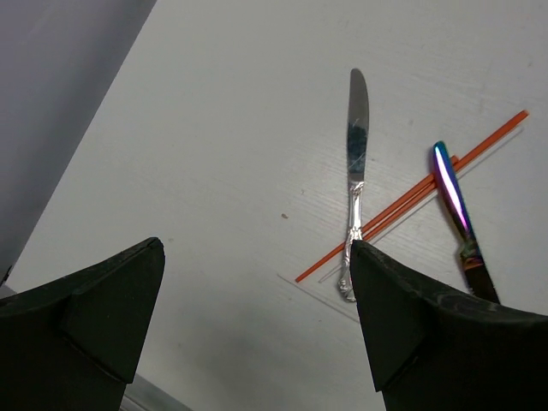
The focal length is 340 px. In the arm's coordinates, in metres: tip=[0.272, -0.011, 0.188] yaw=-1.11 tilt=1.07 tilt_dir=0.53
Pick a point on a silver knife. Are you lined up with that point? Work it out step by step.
Silver knife: at (358, 104)
Where the gripper would land, going straight down: (286, 259)
Offset right in the picture ~ 0.073 m
Offset up in the picture ~ 0.152 m
Picture right, in the arm's axes = (cos(yaw), sin(yaw)) = (cos(-1.11), sin(-1.11)) = (0.445, -0.896)
Picture up, in the arm's axes = (-sin(yaw), cos(yaw)) = (0.896, 0.445)
Move = offset right * picture right + offset up * picture up = 0.073 * (0.445, -0.896) + 0.152 * (0.896, 0.445) = (0.169, 0.002) m
New position = tip + move = (0.272, -0.011) + (0.169, 0.002) = (0.441, -0.009) m
Length of the move = sqrt(0.169**2 + 0.002**2) = 0.169 m
Lined up (within 0.02 m)? 0.169 >= 0.02, so no
